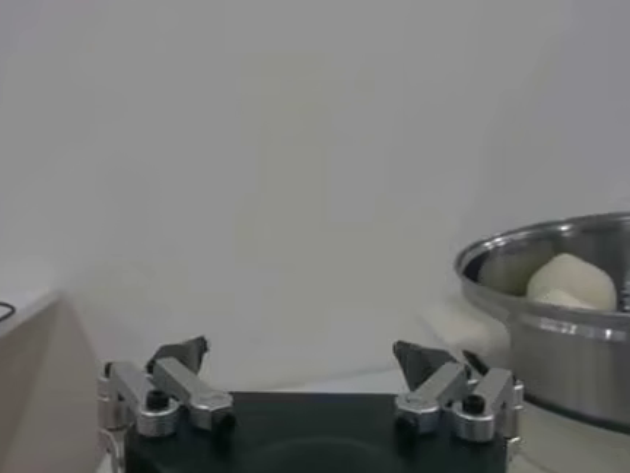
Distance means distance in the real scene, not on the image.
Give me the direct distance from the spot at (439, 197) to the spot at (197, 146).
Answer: 347 mm
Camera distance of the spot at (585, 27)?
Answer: 651 mm
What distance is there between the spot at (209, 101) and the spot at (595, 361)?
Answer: 543 mm
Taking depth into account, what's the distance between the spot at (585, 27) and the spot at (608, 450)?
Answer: 560 mm
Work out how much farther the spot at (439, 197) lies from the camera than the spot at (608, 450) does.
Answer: 373 mm
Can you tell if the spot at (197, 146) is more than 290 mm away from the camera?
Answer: yes
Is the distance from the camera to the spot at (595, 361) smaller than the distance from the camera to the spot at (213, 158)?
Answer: yes
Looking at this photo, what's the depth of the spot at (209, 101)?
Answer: 654 mm
